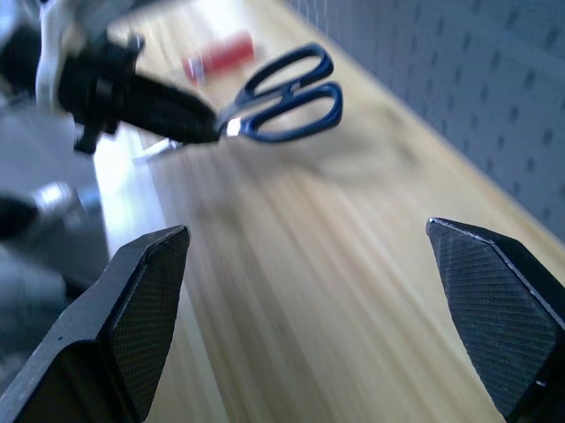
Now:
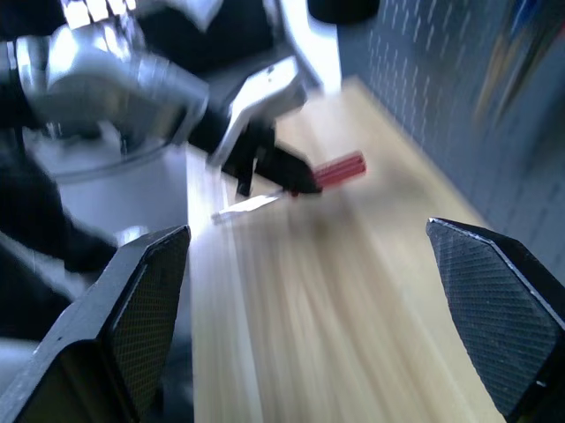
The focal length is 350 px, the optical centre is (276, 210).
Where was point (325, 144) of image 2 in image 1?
[213, 30]
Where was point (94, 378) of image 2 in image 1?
on the gripper
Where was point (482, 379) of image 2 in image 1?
on the gripper
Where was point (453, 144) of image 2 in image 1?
[322, 0]
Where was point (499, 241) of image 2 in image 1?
on the gripper
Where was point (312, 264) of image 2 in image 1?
hidden
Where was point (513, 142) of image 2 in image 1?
out of view
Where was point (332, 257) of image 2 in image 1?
hidden
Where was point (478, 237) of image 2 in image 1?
on the gripper
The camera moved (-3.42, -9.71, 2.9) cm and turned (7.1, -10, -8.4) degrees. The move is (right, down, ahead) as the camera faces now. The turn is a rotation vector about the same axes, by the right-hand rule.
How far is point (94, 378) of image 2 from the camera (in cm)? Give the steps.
Same point in image 1: it moves with the camera, so can't triangulate
Depth ≈ 6.0 cm
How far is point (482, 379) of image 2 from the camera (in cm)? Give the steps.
Same point in image 1: it moves with the camera, so can't triangulate
Depth ≈ 7.7 cm
